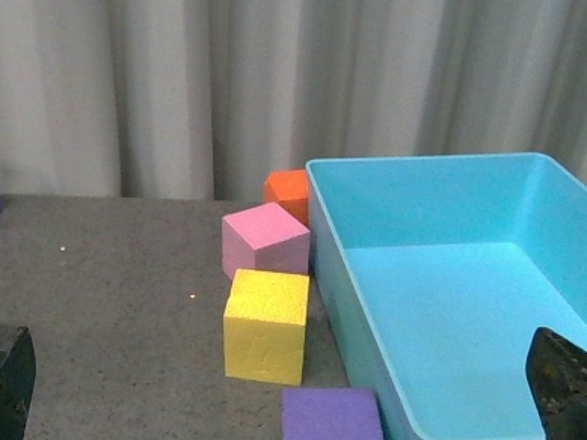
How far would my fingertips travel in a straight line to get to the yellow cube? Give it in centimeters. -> 33.2
